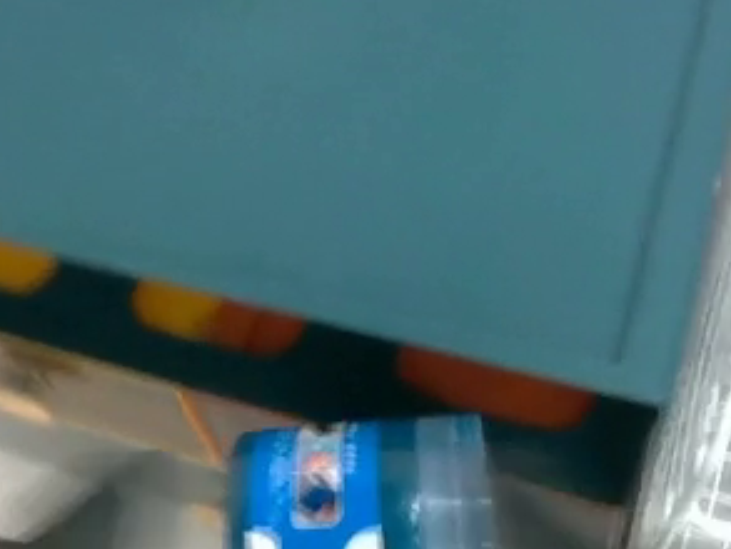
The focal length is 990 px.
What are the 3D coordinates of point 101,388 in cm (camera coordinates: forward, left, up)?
(38.6, 10.5, -4.5)

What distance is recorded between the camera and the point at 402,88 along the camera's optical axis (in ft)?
1.090

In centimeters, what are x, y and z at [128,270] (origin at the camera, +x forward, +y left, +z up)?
(29.8, 7.2, 0.1)

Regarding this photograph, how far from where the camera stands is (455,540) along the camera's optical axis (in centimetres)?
25.0

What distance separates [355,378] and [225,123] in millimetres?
100

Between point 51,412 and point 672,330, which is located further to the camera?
point 51,412

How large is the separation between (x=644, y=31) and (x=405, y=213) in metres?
0.108

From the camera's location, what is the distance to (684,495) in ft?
0.883

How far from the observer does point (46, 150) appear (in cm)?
33.0

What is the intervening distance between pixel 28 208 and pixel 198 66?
0.078 metres

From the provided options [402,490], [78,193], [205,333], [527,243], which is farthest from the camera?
[205,333]

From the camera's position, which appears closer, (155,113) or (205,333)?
(155,113)

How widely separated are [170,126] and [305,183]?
0.179 ft

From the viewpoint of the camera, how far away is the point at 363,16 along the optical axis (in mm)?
354

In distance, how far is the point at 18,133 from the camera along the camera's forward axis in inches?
13.27

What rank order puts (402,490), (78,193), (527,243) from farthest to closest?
1. (78,193)
2. (527,243)
3. (402,490)

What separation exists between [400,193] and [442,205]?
14mm

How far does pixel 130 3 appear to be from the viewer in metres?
0.369

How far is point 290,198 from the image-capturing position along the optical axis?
0.310 meters

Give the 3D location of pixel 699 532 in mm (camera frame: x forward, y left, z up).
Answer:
(267, -91, -71)

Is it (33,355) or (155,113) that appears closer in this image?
(155,113)

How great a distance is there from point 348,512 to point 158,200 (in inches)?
4.73

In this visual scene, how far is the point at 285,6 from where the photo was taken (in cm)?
36.0
